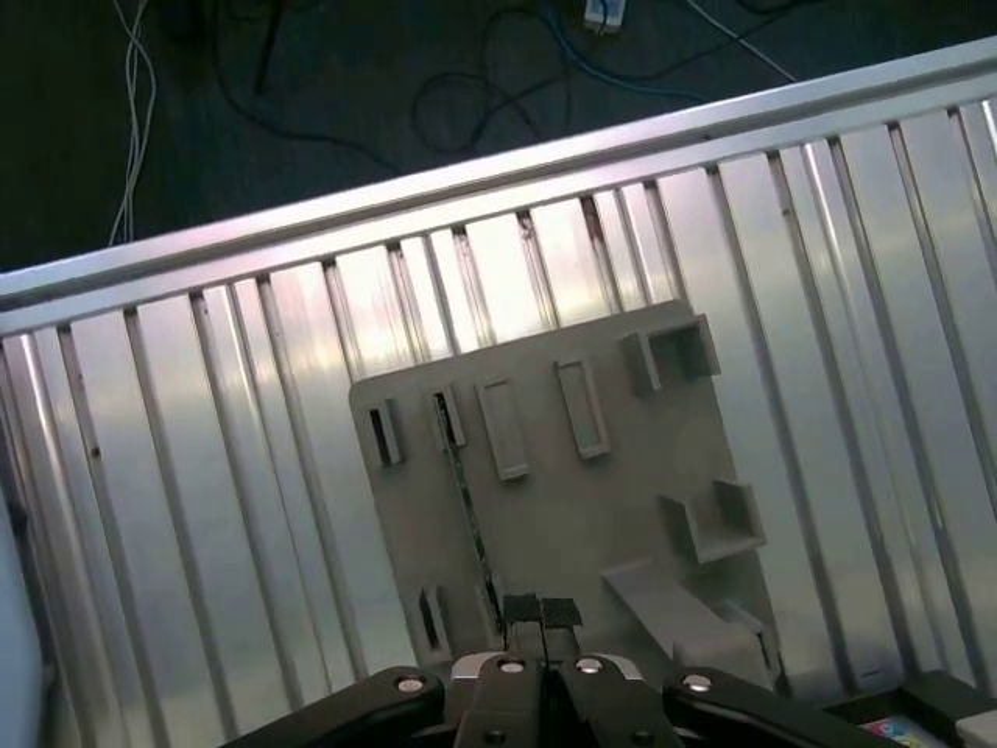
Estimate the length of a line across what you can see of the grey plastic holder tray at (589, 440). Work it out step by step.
True size: about 20.3 cm
Opposite edges: (391, 557), (732, 467)
Size in the image = sqrt((732 - 391)^2 + (557 - 467)^2) = 353 px
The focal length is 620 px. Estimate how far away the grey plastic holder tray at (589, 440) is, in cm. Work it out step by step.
Distance = focal length * true size / size in the image = 620 * 20.3 / 353 = 35.7 cm
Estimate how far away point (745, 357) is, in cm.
37.0
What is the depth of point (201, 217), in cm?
117.3
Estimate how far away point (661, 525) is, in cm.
35.6
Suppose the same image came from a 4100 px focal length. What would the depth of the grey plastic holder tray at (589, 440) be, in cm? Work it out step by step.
Distance = focal length * true size / size in the image = 4100 * 20.3 / 353 = 235.8 cm
